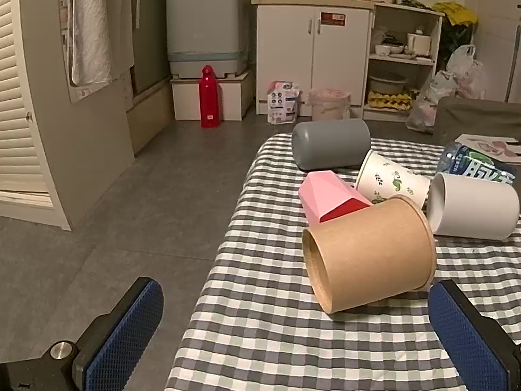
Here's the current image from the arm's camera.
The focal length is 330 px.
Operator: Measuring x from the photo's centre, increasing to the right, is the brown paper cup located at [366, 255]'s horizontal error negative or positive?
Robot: positive
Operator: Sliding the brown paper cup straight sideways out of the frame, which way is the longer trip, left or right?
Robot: left
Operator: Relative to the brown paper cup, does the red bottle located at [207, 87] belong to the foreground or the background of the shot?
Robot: the background
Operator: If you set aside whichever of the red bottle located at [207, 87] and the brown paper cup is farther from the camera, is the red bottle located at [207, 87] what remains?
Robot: no
